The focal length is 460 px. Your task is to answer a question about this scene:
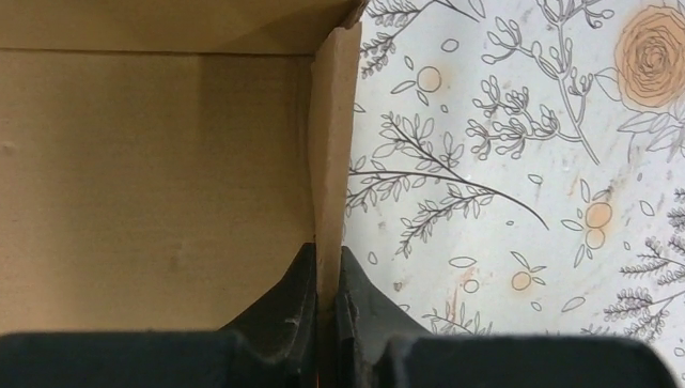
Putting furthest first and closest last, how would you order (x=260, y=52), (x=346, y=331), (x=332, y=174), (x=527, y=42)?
1. (x=527, y=42)
2. (x=260, y=52)
3. (x=332, y=174)
4. (x=346, y=331)

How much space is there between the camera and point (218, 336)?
0.03 meters

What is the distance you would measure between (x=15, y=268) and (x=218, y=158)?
0.242 ft

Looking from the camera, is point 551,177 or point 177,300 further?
point 551,177

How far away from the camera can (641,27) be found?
18.1cm

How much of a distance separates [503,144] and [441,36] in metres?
0.05

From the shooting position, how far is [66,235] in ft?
0.48

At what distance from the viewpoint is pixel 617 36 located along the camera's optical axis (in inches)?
7.05

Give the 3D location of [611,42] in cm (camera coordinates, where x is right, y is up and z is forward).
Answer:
(10.3, 5.8, 17.9)

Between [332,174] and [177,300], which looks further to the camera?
[177,300]

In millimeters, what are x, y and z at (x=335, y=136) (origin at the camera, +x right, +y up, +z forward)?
(-2, 15, 122)

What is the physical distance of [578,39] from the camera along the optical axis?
17.5 cm

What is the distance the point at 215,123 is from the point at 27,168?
0.06m

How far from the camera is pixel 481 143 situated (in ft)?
0.57

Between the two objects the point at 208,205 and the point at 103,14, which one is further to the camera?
the point at 208,205

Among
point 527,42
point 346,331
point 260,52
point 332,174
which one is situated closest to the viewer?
point 346,331

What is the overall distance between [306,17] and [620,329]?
0.620ft

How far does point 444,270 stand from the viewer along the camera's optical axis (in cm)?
17.9

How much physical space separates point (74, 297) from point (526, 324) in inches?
6.79

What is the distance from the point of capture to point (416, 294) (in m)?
0.18

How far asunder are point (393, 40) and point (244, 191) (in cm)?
7.2

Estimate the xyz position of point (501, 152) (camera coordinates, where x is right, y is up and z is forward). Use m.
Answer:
(0.060, 0.016, 0.176)

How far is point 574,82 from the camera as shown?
0.18m
